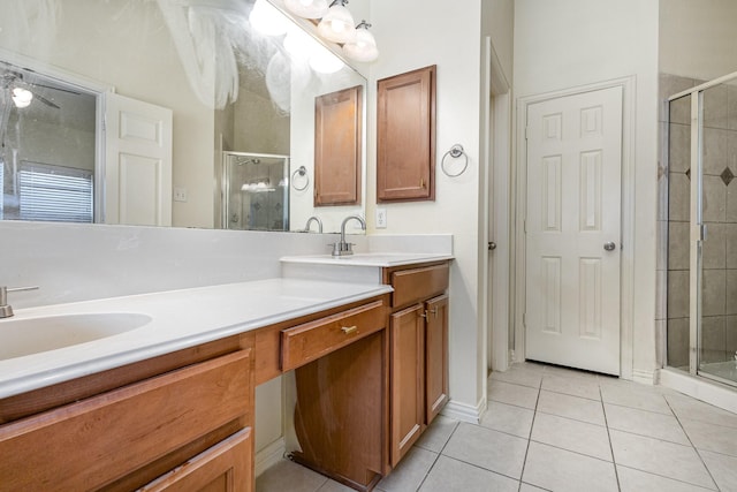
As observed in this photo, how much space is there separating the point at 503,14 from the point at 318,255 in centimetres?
214

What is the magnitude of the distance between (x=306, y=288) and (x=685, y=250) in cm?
258

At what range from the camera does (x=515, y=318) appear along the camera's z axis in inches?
106

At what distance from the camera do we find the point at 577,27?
2523mm

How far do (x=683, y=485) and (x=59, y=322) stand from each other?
214 centimetres

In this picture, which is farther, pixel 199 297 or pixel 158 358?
pixel 199 297

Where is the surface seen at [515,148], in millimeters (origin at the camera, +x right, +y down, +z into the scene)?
(1163, -776, 2672)

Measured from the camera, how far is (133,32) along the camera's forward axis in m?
1.03

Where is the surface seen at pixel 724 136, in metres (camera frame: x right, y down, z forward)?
(2.35, -0.72, 2.22)

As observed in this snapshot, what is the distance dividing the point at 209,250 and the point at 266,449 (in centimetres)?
89

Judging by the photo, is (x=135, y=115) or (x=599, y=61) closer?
(x=135, y=115)

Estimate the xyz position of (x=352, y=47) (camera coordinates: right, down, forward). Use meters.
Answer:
(-0.09, -1.12, 1.92)

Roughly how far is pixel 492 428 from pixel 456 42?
206cm

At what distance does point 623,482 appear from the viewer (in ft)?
4.36

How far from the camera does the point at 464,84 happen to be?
1814mm

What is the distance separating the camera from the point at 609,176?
238cm

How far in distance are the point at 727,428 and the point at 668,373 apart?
540 mm

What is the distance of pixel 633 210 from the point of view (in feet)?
7.59

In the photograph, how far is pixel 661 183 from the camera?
2.27 meters

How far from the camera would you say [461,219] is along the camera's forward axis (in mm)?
1825

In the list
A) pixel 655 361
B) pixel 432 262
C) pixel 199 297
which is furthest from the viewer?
pixel 655 361

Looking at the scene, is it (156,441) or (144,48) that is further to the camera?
(144,48)

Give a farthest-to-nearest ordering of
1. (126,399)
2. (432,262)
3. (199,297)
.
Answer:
(432,262)
(199,297)
(126,399)
